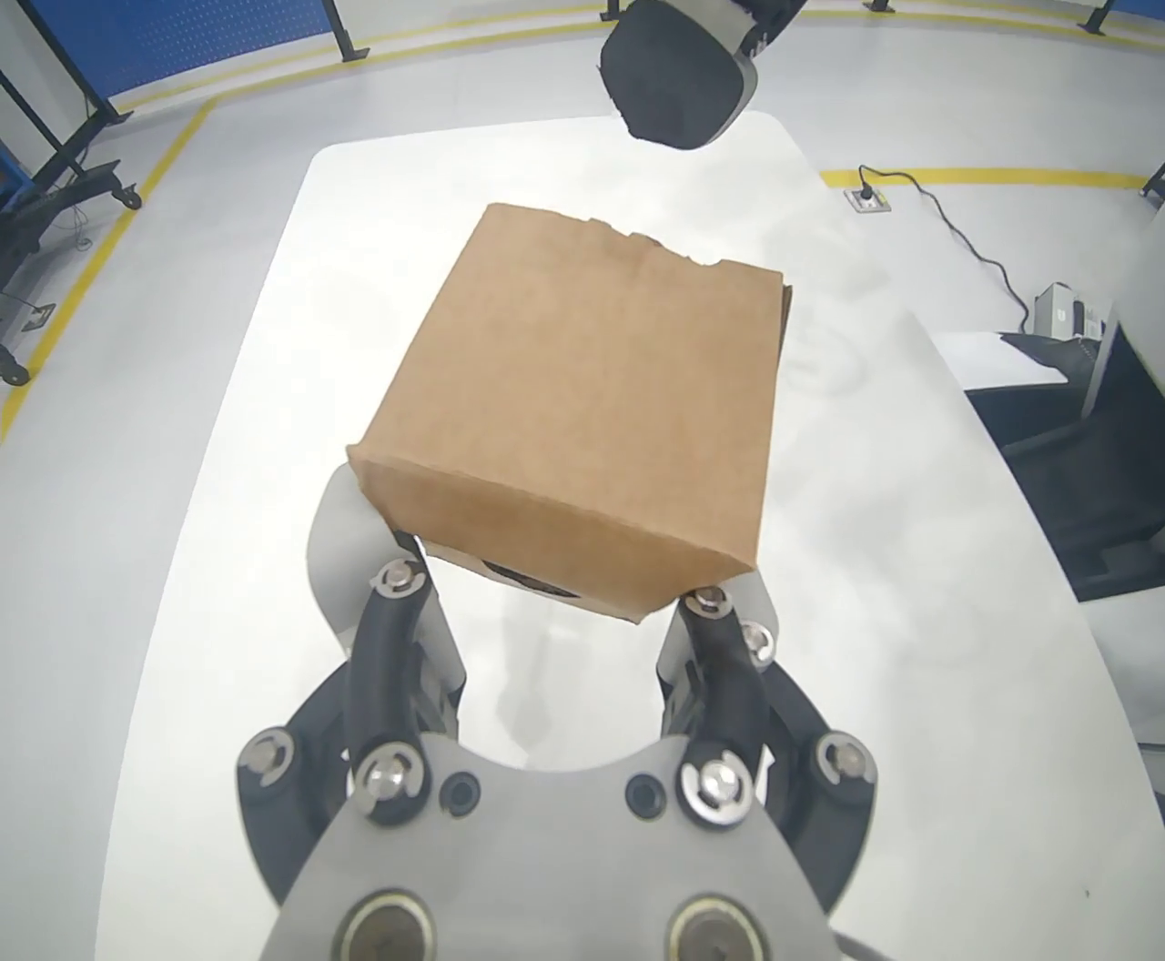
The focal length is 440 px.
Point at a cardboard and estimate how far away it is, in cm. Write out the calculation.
Position in the image: (572, 425)
Opposite edges: (403, 361), (766, 464)
Apparent size = sqrt((766 - 403)**2 + (464 - 361)**2) = 377 px
True size ~ 7.7 cm
Depth = focal length * true size / apparent size = 440 * 7.7 / 377 = 9.0 cm
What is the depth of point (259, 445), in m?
0.332
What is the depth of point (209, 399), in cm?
120.1
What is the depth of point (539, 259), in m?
0.108
